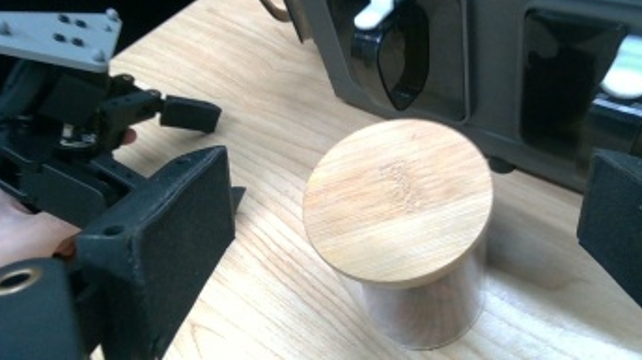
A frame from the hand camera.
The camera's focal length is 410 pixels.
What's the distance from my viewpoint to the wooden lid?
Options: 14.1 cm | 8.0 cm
14.1 cm

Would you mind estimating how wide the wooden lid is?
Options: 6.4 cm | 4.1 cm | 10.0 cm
6.4 cm

